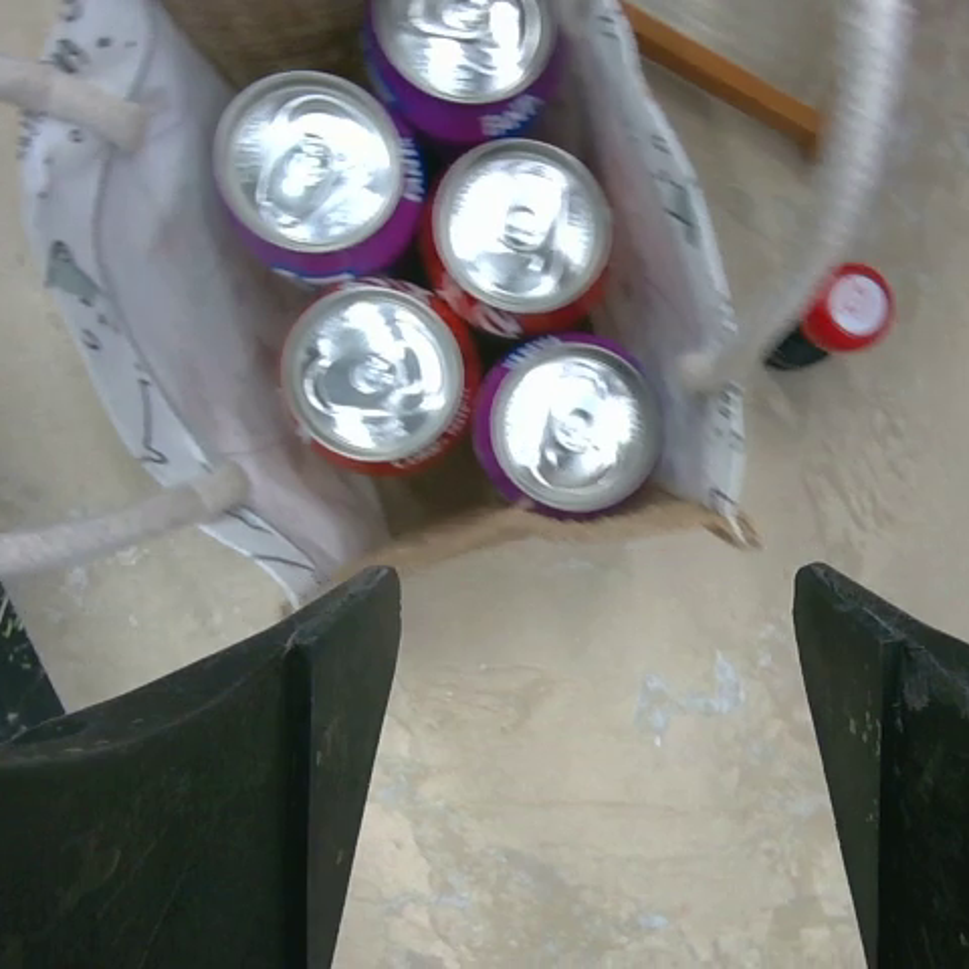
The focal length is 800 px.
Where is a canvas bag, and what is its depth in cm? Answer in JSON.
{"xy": [178, 321], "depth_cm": 24.1}
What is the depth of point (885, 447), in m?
0.399
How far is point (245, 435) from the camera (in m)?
0.239
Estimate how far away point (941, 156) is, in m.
0.392
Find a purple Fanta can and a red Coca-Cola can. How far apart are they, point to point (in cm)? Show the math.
Purple Fanta can: pixel (465, 69), depth ~ 24.5 cm
Red Coca-Cola can: pixel (515, 237), depth ~ 24.9 cm
Difference across the image ~ 5.4 cm
Depth difference = 24.9 - 24.5 = 0.4 cm
Straight-line distance = sqrt(difference across the image**2 + depth difference**2) = sqrt(5.4**2 + 0.4**2) = 5.4 cm
